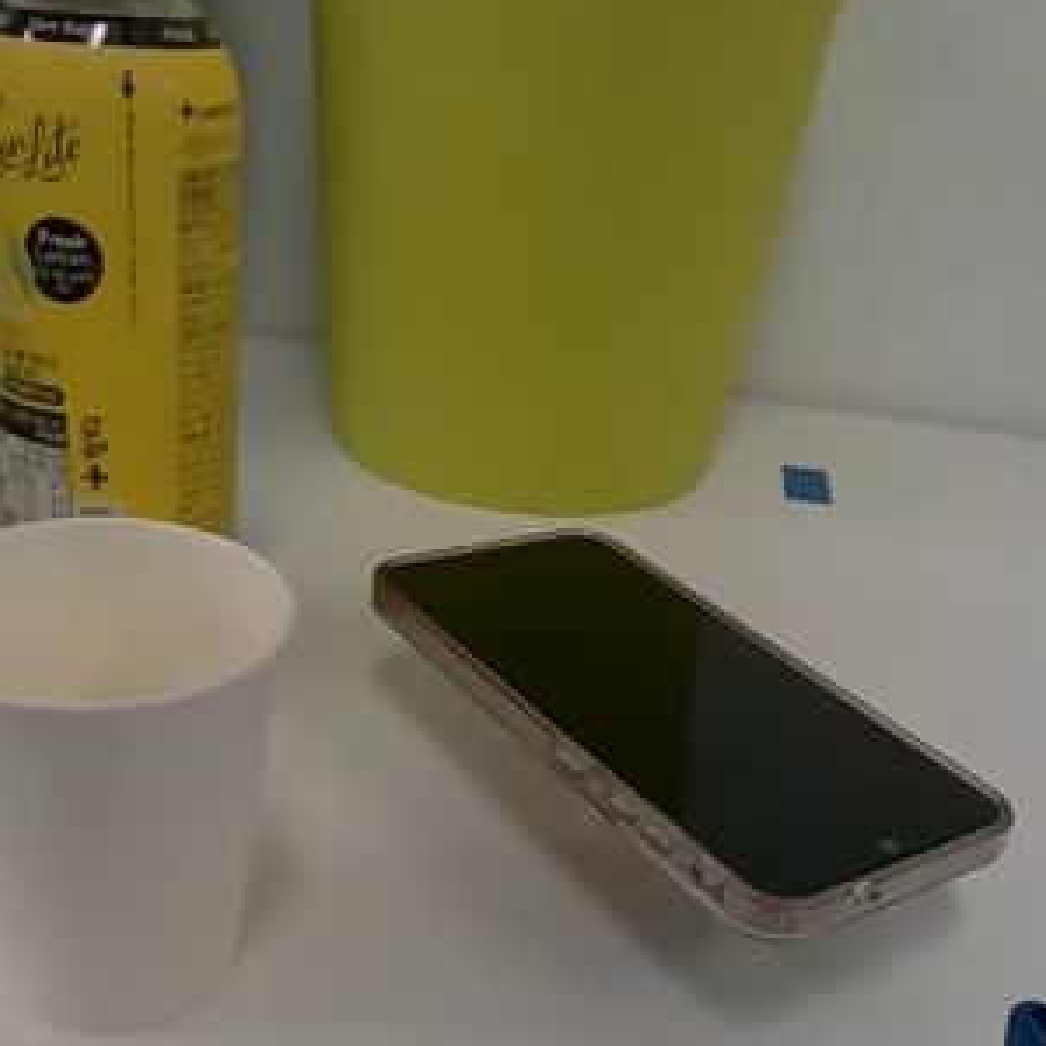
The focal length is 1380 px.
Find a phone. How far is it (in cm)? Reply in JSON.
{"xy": [746, 778], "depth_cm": 30.2}
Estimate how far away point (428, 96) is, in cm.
44.0
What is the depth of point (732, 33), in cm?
42.9
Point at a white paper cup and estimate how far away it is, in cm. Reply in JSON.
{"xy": [96, 739], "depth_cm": 22.4}
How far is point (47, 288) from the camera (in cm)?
32.0
